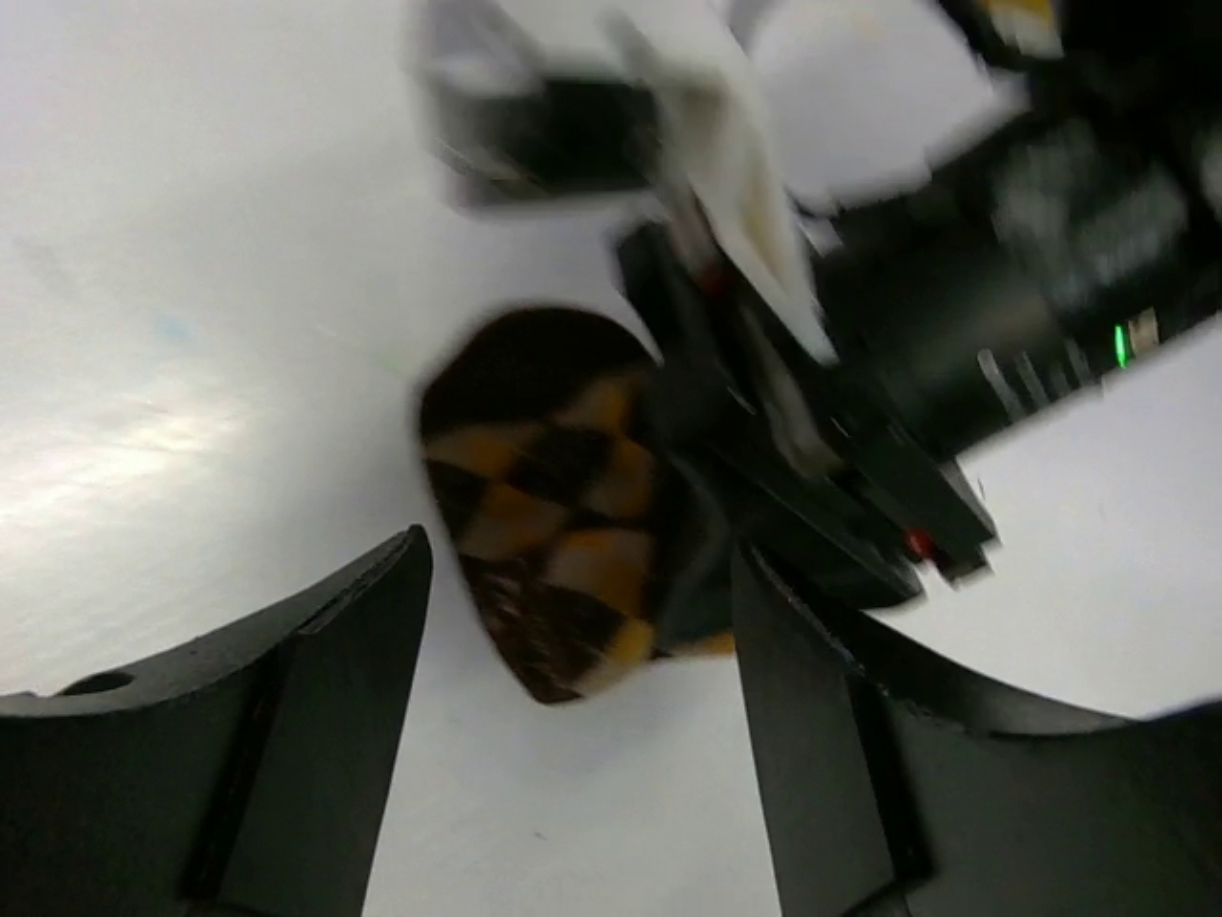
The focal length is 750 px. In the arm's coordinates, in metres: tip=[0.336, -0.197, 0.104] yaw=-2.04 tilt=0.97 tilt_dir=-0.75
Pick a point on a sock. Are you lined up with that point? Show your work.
Sock: at (545, 554)
Spot straight below the gripper: (486, 528)
Error right in the picture: about 0.014 m
Error up in the picture: about -0.008 m
Picture right, in the arm's axes = (cos(yaw), sin(yaw)) = (cos(-2.04), sin(-2.04)) = (-0.452, -0.892)
Picture up, in the arm's axes = (-sin(yaw), cos(yaw)) = (0.892, -0.452)
Move = error right * picture right + error up * picture up = 0.014 * (-0.452, -0.892) + (-0.008) * (0.892, -0.452) = (-0.013, -0.009) m
Target = tip + move = (0.336, -0.197) + (-0.013, -0.009) = (0.323, -0.206) m
Distance to move = sqrt((-0.013)^2 + (-0.009)^2) = 0.016 m
Lined up (within 0.02 m)? 0.016 < 0.02, so yes
